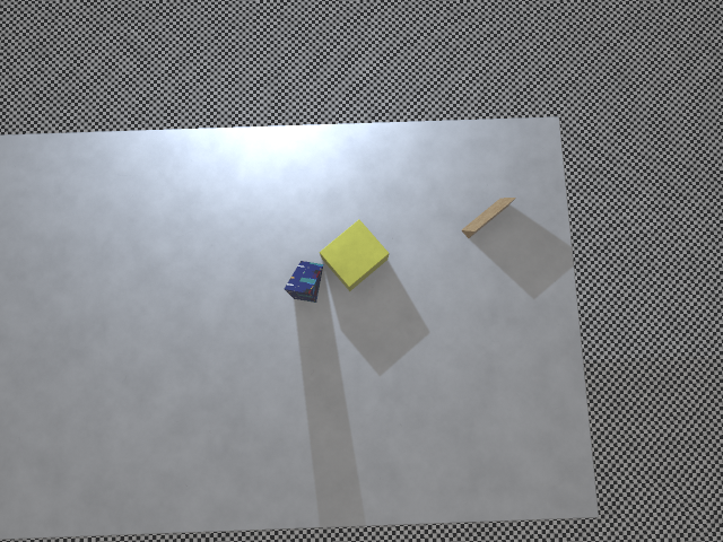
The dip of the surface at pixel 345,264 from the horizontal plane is 0 degrees.
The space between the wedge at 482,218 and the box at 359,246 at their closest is 15.8 cm.
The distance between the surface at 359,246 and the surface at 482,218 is 25.0 cm.
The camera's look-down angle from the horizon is 80 degrees.
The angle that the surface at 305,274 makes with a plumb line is 28 degrees.
